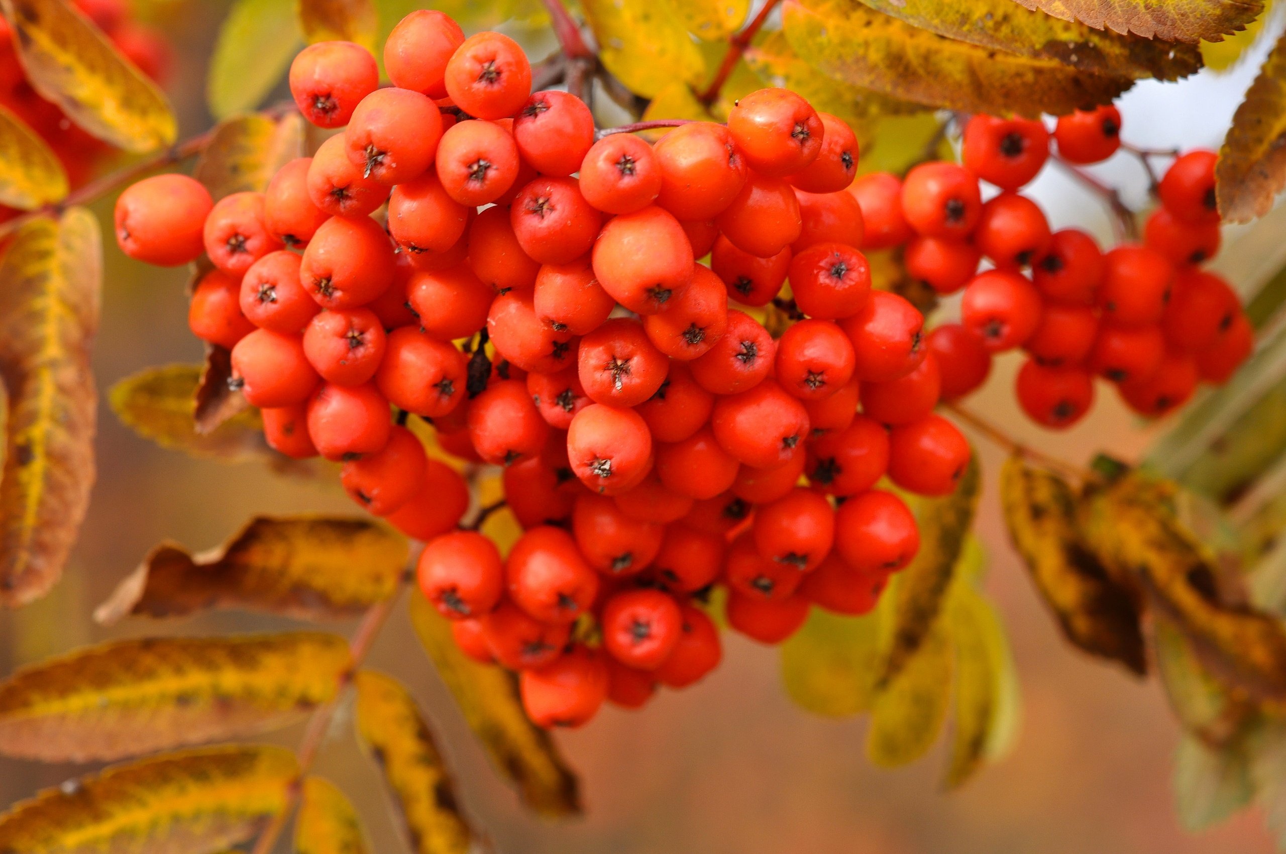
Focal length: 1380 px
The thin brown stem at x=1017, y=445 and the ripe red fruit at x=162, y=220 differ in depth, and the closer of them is the ripe red fruit.
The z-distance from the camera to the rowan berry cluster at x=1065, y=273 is 14 centimetres.
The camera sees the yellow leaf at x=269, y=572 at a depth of 15 centimetres.
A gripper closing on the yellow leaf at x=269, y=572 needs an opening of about 1 centimetre.
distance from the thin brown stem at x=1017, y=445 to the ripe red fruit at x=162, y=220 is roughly 10 centimetres
